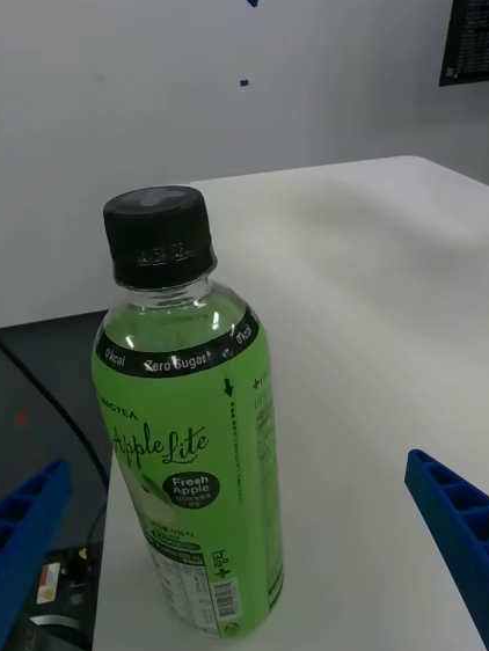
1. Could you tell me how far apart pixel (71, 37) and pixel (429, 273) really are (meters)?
1.461
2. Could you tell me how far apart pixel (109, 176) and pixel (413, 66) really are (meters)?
1.195
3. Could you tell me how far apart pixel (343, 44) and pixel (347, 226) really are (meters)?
1.291
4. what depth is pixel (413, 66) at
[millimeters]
1703
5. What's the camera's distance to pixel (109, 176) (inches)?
65.6
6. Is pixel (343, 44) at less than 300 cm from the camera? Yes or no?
yes
